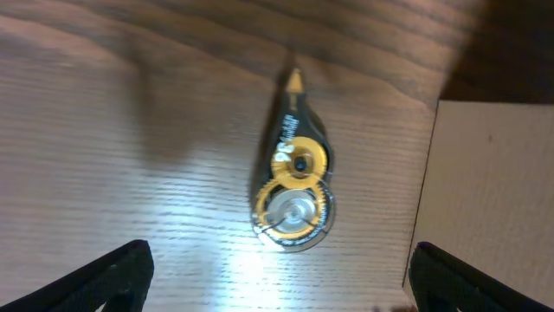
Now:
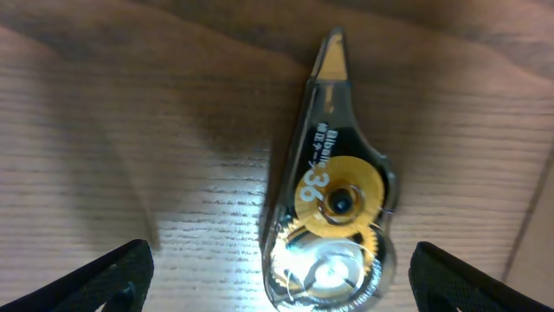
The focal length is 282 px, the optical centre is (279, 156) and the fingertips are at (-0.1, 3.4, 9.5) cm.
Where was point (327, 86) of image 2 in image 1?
[292, 95]
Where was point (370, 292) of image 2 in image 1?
[318, 227]
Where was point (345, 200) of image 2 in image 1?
[302, 163]
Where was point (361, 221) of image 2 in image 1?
[313, 178]
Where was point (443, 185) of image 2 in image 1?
[365, 164]
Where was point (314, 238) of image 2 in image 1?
[283, 191]
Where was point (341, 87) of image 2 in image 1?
[300, 96]
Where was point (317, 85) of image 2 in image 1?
[286, 94]
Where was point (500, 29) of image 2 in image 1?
[390, 71]
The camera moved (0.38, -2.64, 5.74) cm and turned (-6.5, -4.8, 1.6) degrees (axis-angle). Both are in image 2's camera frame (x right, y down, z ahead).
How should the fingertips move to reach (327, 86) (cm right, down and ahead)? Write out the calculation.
Match in image 1: (292, 95)
Lens distortion: small
Without the rotation = (292, 95) rotated by (6.5, 4.8, -1.6) degrees = (314, 59)
Disparity in y = 59 − 86 = -27 px
Pixels from centre = 59 − 156 = -97 px
Depth = (focal length × move down − pixels from centre × move ahead) / disparity = (282 × (-2.64) − (-97) × 5.74) / (-27) = (-744.48 − (-556.78)) / (-27) = -187.7 / (-27) = 7.0 cm
Right of the camera = (x − centre x) × depth / focal length = (327 − 279) × 7.0 / 282 = 1.2 cm
Down from the camera = (y − centre y) × depth / focal length = (86 − 156) × 7.0 / 282 = -1.7 cm
From the fingertips = (right, down, depth) − fingertips = (1.2, -1.7, 7.0) − (-0.1, 3.4, 9.5) = (1.3, -5.1, -2.5) cm
Would the fingertips close on that exact spot? no
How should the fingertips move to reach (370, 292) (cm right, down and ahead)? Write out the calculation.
Match in image 1: (318, 227)
Lens distortion: small
Without the rotation = (318, 227) rotated by (6.5, 4.8, -1.6) degrees = (343, 193)
Disparity in y = 193 − 292 = -99 px
Pixels from centre = 193 − 156 = 37 px
Depth = (focal length × move down − pixels from centre × move ahead) / disparity = (282 × (-2.64) − 37 × 5.74) / (-99) = (-744.48 − 212.38) / (-99) = -956.86 / (-99) = 9.7 cm
Right of the camera = (x − centre x) × depth / focal length = (370 − 279) × 9.7 / 282 = 3.1 cm
Down from the camera = (y − centre y) × depth / focal length = (292 − 156) × 9.7 / 282 = 4.7 cm
From the fingertips = (right, down, depth) − fingertips = (3.1, 4.7, 9.7) − (-0.1, 3.4, 9.5) = (3.2, 1.3, 0.2) cm
Would the fingertips close on that exact spot? maybe
